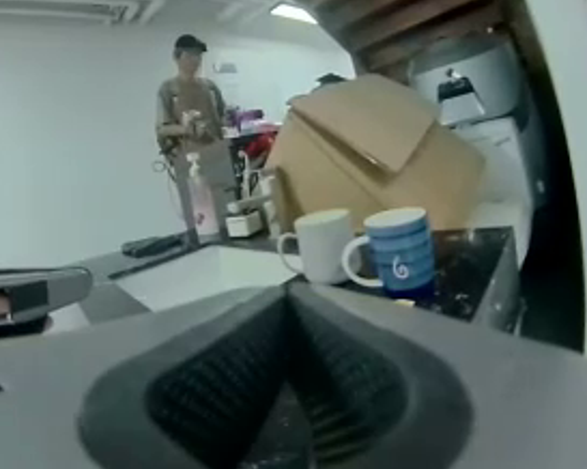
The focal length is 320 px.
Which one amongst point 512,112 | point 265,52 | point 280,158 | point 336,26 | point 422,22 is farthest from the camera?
point 265,52

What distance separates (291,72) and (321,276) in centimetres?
370.2

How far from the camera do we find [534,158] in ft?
3.833

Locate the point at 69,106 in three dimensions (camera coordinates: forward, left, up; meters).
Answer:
(2.088, 1.765, 0.876)

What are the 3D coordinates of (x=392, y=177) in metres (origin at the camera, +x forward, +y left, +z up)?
(0.631, -0.198, 0.107)

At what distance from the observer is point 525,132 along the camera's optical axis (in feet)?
3.741

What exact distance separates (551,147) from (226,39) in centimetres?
308.0

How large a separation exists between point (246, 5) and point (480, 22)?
2.245 m

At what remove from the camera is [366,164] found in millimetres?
623

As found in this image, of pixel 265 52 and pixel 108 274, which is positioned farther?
pixel 265 52

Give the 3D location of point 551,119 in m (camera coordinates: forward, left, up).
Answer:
(1.438, -1.438, 0.526)

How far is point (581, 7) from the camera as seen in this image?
1.255ft

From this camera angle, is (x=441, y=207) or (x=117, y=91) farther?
(x=117, y=91)

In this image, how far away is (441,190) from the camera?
68.0 centimetres

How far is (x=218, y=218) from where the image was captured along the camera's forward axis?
1018 millimetres

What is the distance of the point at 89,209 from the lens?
7.565 ft

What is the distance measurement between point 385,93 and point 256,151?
0.512m

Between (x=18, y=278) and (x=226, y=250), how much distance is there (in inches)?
26.35

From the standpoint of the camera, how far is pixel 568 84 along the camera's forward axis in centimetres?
46.7

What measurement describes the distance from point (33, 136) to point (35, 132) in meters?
0.036

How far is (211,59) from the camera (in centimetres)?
287.1

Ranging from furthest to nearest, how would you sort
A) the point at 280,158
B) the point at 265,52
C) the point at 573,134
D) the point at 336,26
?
the point at 265,52, the point at 336,26, the point at 280,158, the point at 573,134

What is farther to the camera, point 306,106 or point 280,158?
point 280,158
